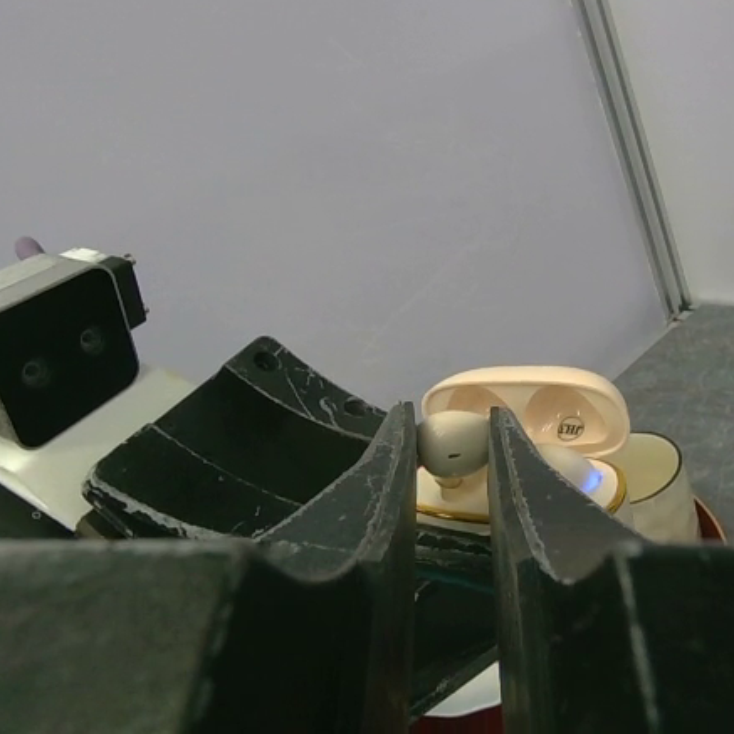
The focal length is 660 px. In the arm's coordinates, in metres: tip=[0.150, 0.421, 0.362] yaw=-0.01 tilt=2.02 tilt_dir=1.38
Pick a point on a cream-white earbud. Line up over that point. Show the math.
Cream-white earbud: at (452, 439)
Spot straight below the gripper: (457, 423)
Offset right in the picture ≈ -0.001 m
Offset up in the picture ≈ -0.008 m
Picture right, in the arm's axes = (cos(yaw), sin(yaw)) = (cos(-0.01), sin(-0.01)) = (1.000, -0.010)
Picture up, in the arm's axes = (-sin(yaw), cos(yaw)) = (0.010, 1.000)
Move = offset right · picture right + offset up · picture up = -0.001 · (1.000, -0.010) + (-0.008) · (0.010, 1.000) = (-0.001, -0.008) m
Goal = tip + move = (0.150, 0.421) + (-0.001, -0.008) = (0.149, 0.413) m
Distance to move = √((-0.001)² + (-0.008)²) = 0.008 m
Lined up already (within 0.02 m)? 0.008 < 0.02, so yes
